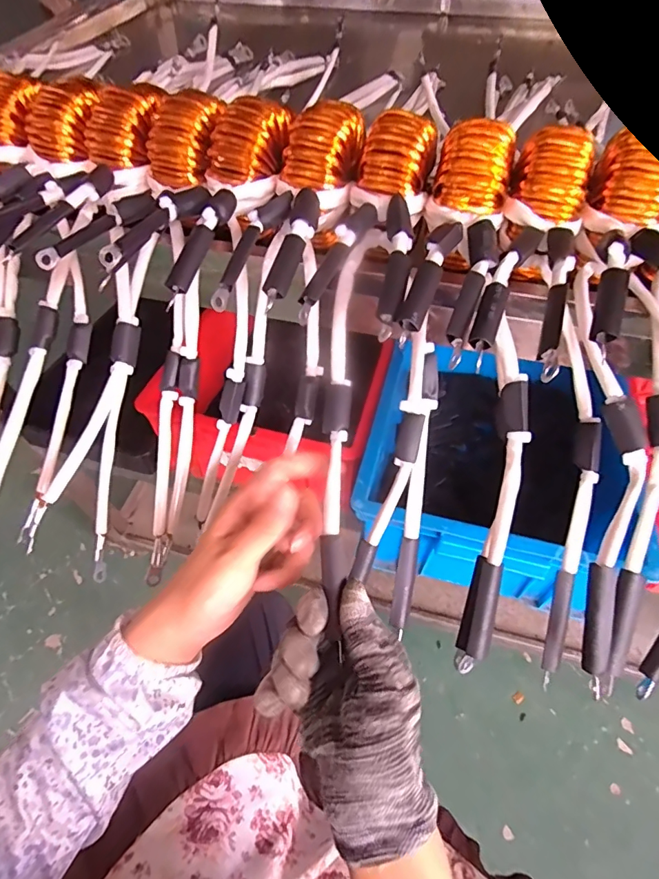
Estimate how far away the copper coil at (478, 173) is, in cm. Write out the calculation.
Edges: (485, 118), (464, 212)
Real size ≈ 6.5 cm
Apparent size = √((485 − 464)² + (212 − 118)²) = 96 px
Focal length ≈ 470 px
Distance = focal length × real size / apparent size = 470 × 6.5 / 96 = 31.8 cm
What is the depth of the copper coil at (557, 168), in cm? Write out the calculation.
Edges: (569, 125), (545, 220)
Real size ≈ 6.6 cm
Apparent size = √((569 − 545)² + (220 − 125)²) = 98 px
Distance = focal length × real size / apparent size = 470 × 6.6 / 98 = 31.7 cm
